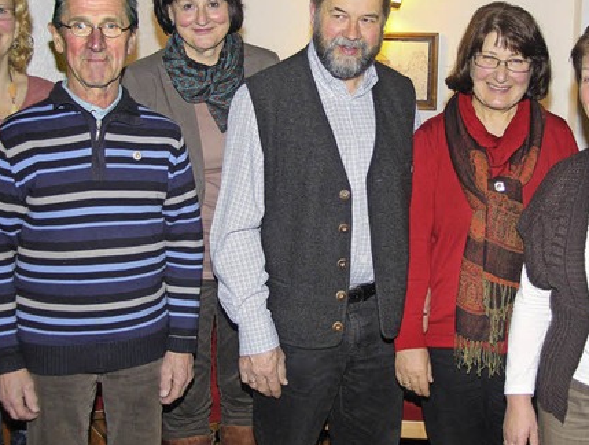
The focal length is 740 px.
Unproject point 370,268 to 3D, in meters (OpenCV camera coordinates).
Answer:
(0.19, 0.12, 1.88)

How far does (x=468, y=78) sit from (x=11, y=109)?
1.25 metres

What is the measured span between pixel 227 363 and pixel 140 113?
792 mm

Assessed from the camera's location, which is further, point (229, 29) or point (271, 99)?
point (229, 29)

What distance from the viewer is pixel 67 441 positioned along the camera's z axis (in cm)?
180

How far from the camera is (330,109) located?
6.14ft

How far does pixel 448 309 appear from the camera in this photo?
1.88 meters

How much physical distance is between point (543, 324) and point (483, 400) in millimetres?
304

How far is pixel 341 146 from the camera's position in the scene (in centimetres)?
185

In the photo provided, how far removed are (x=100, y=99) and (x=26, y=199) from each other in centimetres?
30

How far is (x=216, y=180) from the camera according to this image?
7.05ft

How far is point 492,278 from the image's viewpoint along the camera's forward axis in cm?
184

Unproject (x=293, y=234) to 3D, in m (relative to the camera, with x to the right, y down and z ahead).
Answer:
(0.00, 0.03, 1.82)

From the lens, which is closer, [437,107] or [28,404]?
[28,404]

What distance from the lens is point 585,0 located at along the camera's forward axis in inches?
135

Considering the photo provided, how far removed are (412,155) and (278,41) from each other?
7.75 ft

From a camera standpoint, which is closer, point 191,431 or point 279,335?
point 279,335

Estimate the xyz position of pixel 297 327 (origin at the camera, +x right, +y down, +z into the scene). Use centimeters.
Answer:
(1, 26, 183)

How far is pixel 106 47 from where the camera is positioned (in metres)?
1.80

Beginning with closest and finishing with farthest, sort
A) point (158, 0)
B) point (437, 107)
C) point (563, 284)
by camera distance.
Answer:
point (563, 284) → point (158, 0) → point (437, 107)

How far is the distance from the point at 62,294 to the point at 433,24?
2.81m

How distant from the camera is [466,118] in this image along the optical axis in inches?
74.8

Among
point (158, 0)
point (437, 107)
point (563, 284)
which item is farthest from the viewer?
point (437, 107)
